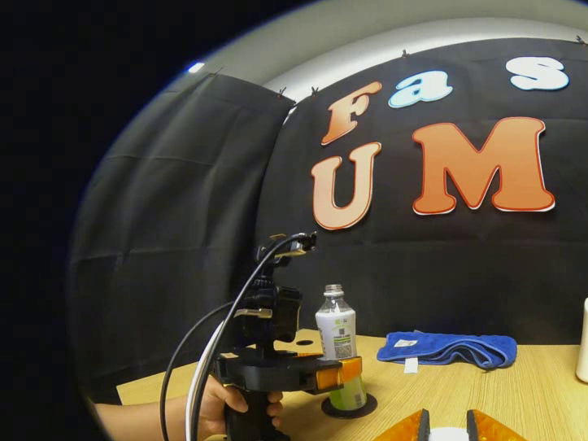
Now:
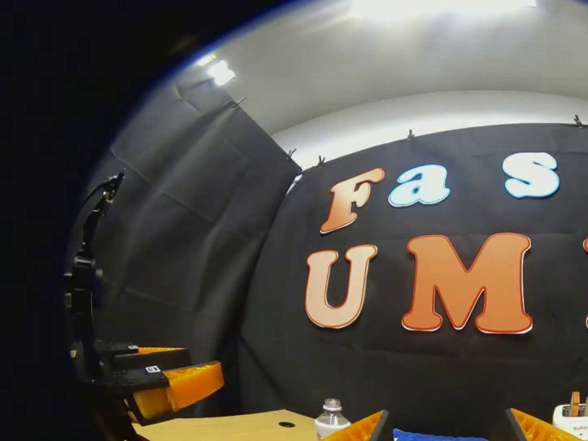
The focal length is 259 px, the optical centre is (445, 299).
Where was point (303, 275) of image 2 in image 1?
[309, 186]
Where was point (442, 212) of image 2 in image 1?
[446, 106]
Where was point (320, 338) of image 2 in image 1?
[331, 242]
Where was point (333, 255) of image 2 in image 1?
[337, 160]
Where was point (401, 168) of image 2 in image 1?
[398, 78]
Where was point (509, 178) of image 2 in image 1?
[514, 75]
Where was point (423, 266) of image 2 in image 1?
[431, 152]
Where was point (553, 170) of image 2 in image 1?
[560, 70]
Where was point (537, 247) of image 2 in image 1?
[552, 130]
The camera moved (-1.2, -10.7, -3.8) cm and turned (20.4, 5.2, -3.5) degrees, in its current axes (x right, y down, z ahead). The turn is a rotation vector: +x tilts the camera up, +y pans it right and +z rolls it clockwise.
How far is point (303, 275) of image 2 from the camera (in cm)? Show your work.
In image 1: (309, 186)
Lens distortion: too large to triangulate
Estimated depth: about 88.2 cm
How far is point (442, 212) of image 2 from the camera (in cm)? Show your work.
In image 1: (446, 106)
Lens distortion: too large to triangulate
Estimated depth: about 80.1 cm
